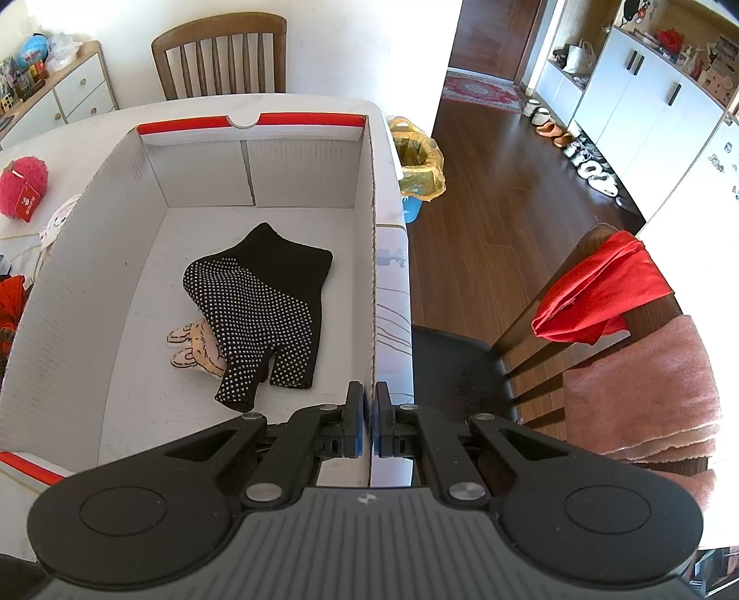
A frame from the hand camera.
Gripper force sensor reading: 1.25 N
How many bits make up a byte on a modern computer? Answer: Eight bits
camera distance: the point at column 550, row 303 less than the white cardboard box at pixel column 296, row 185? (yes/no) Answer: no
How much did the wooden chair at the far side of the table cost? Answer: I can't tell the chair's price from a photo.
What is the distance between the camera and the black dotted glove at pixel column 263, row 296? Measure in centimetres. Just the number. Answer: 25.4
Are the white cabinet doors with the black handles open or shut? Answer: The white cabinet doors are shut.
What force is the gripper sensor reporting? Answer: 1.25 N
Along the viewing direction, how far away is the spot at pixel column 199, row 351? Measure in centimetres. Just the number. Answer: 21.1
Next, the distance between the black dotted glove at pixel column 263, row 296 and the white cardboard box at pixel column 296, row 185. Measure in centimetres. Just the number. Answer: 10.7
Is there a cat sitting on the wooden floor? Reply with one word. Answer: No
